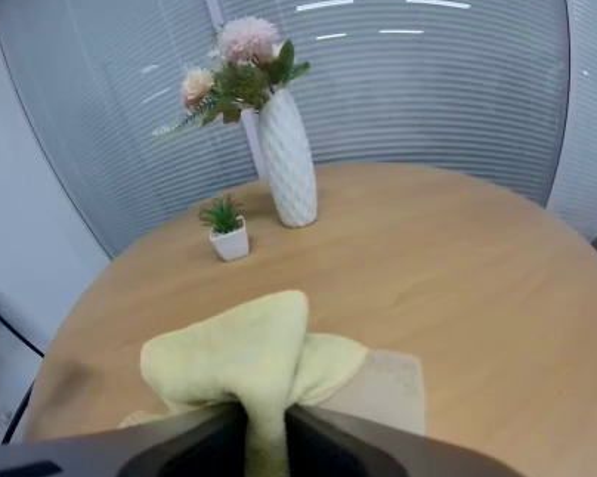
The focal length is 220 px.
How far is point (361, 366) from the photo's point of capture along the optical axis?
0.382 feet

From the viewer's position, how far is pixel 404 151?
0.687 meters

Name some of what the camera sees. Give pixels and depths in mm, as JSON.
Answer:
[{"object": "cloth", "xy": [243, 344], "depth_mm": 100}]

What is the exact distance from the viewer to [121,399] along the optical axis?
0.139 metres

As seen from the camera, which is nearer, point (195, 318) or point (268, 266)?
point (195, 318)

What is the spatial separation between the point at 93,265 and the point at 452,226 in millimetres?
1618

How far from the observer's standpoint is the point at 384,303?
0.208 metres

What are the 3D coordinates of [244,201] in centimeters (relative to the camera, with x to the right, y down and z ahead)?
(-13.1, -9.4, 55.2)

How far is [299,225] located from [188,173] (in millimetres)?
636

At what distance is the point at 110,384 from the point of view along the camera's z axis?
0.505 ft

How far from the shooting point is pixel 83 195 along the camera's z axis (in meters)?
0.870

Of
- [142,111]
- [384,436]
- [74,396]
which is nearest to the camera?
[384,436]

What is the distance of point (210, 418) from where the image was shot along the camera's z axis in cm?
6.5

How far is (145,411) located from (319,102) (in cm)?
78.8

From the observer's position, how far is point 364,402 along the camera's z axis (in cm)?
9.5

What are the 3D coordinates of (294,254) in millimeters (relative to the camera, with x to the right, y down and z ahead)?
(-5, 22, 307)

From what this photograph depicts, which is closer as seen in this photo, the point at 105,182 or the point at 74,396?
the point at 74,396

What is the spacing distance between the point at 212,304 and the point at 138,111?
85.0 cm
